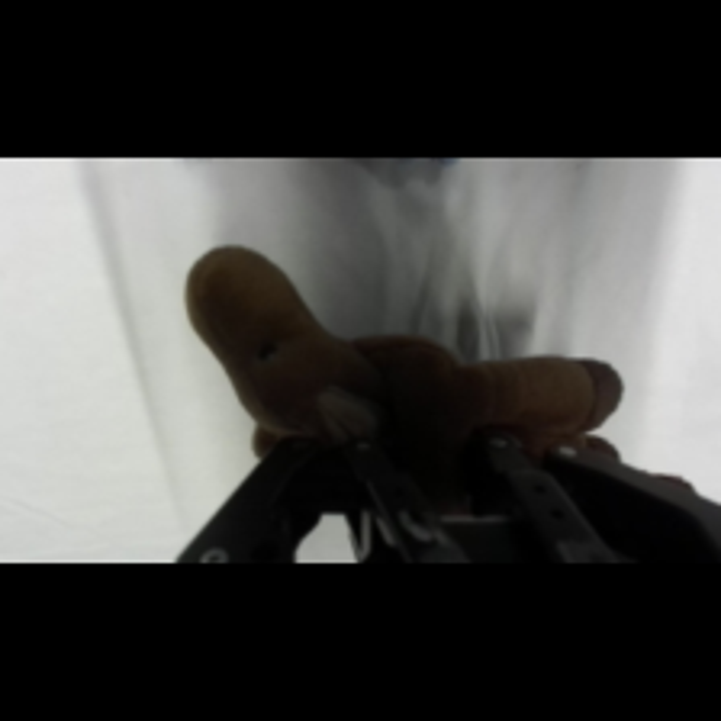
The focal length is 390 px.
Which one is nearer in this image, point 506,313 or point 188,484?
point 506,313

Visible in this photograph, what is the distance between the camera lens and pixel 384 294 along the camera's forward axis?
8.17 inches

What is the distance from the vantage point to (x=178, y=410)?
227 millimetres

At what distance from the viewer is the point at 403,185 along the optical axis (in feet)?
0.621

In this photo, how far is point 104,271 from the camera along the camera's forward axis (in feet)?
0.650

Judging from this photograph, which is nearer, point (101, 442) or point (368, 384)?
point (368, 384)

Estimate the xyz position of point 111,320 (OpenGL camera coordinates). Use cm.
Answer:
(-13.3, 2.4, -20.7)

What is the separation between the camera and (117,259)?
0.196 meters

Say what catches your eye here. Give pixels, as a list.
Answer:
- deer [371, 362]

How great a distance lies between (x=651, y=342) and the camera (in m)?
0.224

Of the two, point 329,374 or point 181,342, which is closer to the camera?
point 329,374

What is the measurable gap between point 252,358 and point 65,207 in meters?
0.140

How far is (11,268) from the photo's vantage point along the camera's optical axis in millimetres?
196

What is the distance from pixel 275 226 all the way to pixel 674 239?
8.15 inches

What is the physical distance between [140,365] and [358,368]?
0.484 feet

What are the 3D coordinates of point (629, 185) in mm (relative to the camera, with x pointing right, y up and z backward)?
(133, 90, -193)

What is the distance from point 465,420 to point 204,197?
159mm

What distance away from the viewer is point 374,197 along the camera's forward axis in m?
0.191
